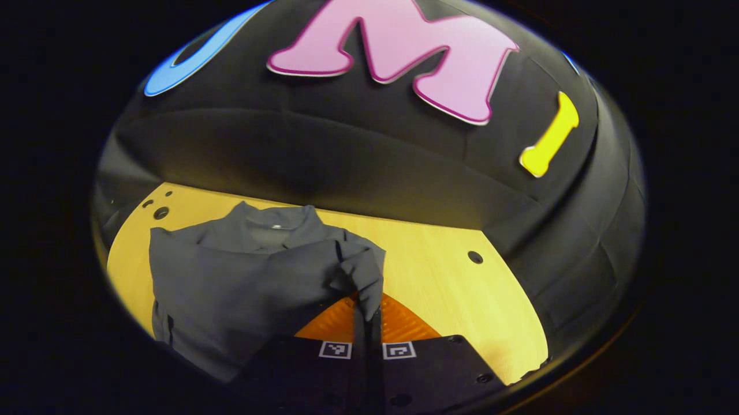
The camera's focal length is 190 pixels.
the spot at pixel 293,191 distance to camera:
363 millimetres
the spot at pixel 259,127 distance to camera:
226 millimetres
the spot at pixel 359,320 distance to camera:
94 millimetres
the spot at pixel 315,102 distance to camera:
210 millimetres
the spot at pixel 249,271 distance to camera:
224 millimetres
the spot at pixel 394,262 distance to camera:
355 millimetres
